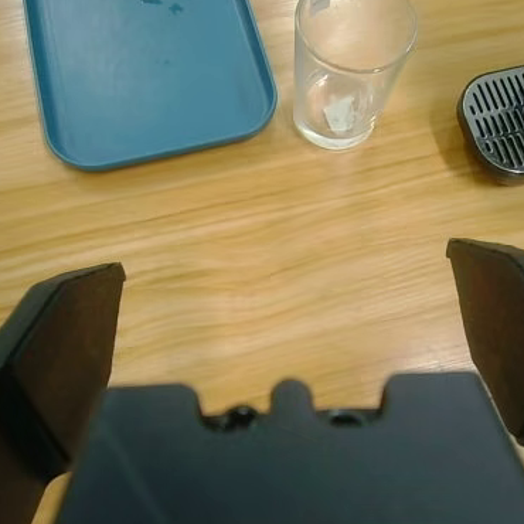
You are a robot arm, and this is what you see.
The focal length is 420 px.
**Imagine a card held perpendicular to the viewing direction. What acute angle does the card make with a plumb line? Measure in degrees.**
73°.

